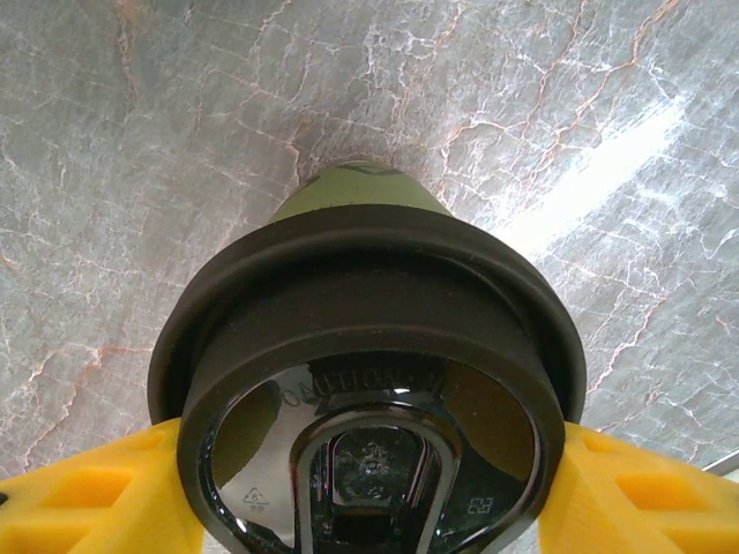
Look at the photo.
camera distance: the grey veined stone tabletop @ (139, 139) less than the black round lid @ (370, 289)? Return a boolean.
false
